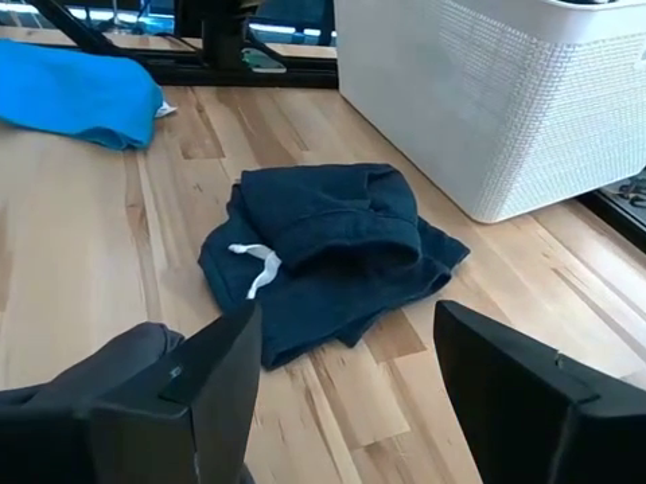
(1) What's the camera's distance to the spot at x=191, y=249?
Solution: 35.8 cm.
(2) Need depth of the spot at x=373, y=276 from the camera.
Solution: 33.3 cm.
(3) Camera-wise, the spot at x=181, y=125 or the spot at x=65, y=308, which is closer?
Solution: The spot at x=65, y=308.
